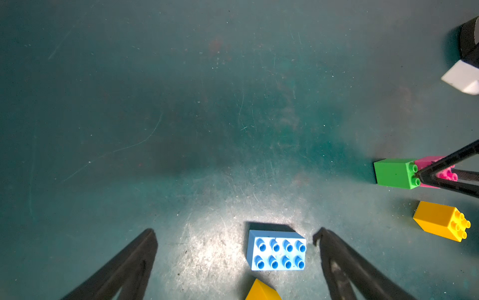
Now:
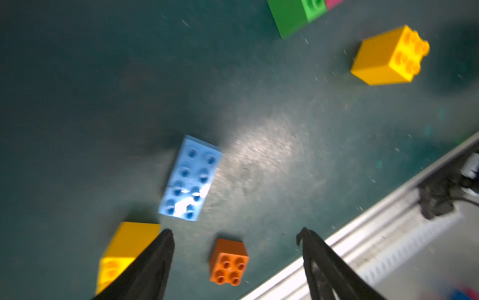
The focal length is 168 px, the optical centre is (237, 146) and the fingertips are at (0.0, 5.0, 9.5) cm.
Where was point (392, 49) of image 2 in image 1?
[448, 218]
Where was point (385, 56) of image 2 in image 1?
[442, 219]
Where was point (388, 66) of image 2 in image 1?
[447, 228]
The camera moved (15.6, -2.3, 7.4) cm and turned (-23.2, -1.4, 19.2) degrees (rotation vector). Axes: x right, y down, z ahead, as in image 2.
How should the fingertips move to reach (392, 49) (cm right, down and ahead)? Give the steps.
Same point in image 1: (448, 218)
Lens distortion: small
Corrected for the turn = (448, 218) rotated by (23.2, 1.4, -19.2) degrees = (459, 74)
Disparity in x = 459 − 392 = 67 px
Pixels from centre = 459 − 237 = 222 px
Depth = (focal length × move right − pixels from centre × move ahead) / disparity = (168 × 15.6 − 222 × 7.4) / 67 = (2620.8 − 1642.8) / 67 = 978 / 67 = 14.6 cm
Right of the camera ≈ 13.5 cm
Down from the camera ≈ -7.9 cm
From the fingertips = (right, down, depth) − fingertips = (13.5, -7.9, 14.6) − (0.0, 5.0, 9.5) = (13.5, -12.9, 5.1) cm
Between the fingers? no
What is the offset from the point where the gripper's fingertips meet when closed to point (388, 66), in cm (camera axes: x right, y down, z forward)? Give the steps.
Same point in image 1: (447, 228)
Lens distortion: small
Corrected for the turn = (447, 228) rotated by (23.2, 1.4, -19.2) degrees = (456, 85)
Disparity in x = 456 − 388 = 68 px
Pixels from centre = 456 − 237 = 219 px
Depth = (focal length × move right − pixels from centre × move ahead) / disparity = (168 × 15.6 − 219 × 7.4) / 68 = (2620.8 − 1620.6) / 68 = 1000.2 / 68 = 14.7 cm
Right of the camera ≈ 13.3 cm
Down from the camera ≈ -6.5 cm
From the fingertips = (right, down, depth) − fingertips = (13.3, -6.5, 14.7) − (0.0, 5.0, 9.5) = (13.3, -11.5, 5.2) cm
Between the fingers? no
